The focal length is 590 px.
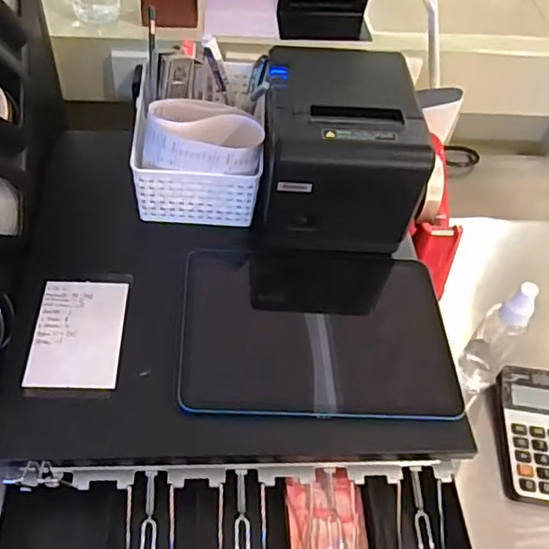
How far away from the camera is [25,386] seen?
49.7cm

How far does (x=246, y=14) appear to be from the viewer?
0.819 metres

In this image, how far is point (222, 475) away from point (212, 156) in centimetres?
29.2

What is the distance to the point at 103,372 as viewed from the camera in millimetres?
512

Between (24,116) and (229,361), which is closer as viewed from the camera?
(24,116)

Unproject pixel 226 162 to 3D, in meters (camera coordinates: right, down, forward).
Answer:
(-0.047, -0.108, 0.570)

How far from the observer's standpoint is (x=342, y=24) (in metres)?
0.858

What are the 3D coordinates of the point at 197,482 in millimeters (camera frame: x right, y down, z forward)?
(-66, 178, 498)

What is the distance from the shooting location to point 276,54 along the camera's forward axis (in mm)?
623

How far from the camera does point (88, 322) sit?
54.4 cm

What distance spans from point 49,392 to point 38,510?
3.78 inches

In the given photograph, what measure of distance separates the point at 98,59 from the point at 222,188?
0.332 meters

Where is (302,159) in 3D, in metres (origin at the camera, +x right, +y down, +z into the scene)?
(0.024, -0.103, 0.533)

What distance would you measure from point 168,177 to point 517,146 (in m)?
0.684

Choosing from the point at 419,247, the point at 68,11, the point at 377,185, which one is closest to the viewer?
the point at 377,185

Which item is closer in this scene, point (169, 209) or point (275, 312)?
point (169, 209)

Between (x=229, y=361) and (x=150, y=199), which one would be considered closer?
(x=150, y=199)

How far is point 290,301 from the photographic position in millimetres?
699

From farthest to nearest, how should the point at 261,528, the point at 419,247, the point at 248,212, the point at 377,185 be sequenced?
the point at 419,247 → the point at 248,212 → the point at 377,185 → the point at 261,528

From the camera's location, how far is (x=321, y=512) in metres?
0.517

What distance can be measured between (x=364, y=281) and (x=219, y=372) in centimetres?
20.2

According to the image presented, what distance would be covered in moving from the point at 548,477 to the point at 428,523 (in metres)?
0.169

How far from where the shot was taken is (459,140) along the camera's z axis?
41.43 inches
